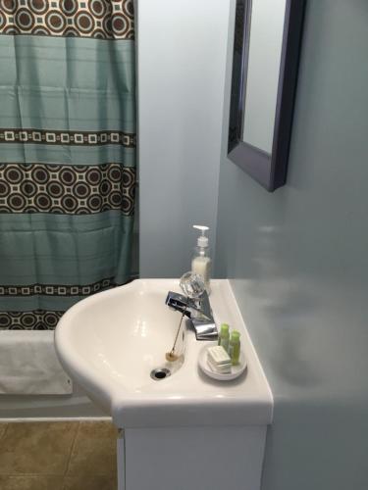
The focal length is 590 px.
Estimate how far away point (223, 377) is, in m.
1.12
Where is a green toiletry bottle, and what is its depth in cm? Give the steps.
Position in the image: (235, 347)
Edges: (234, 365), (236, 330)
Size in pixels = √((236 − 234)² + (365 − 330)²) = 35 px
Physical size ≈ 6.8 cm
Distance from the camera = focal length × physical size / size in pixels = 590 × 6.8 / 35 = 114.6 cm
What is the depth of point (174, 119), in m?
1.68
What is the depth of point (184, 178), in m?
1.74
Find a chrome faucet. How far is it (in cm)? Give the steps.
Position in the image: (195, 314)
Edges: (172, 291), (217, 337)
Size in pixels = √((217 − 172)² + (337 − 291)²) = 64 px
Physical size ≈ 14.5 cm
Distance from the camera = focal length × physical size / size in pixels = 590 × 14.5 / 64 = 133.7 cm
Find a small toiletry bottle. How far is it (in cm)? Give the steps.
Position in the image: (202, 257)
Edges: (198, 224), (208, 293)
Size in pixels = √((208 − 198)² + (293 − 224)²) = 70 px
Physical size ≈ 17.4 cm
Distance from the camera = focal length × physical size / size in pixels = 590 × 17.4 / 70 = 146.7 cm
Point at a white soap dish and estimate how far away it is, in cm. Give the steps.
Position in the image: (220, 374)
Edges: (198, 362), (242, 370)
Size in pixels = √((242 − 198)² + (370 − 362)²) = 45 px
Physical size ≈ 8.7 cm
Distance from the camera = focal length × physical size / size in pixels = 590 × 8.7 / 45 = 114.1 cm
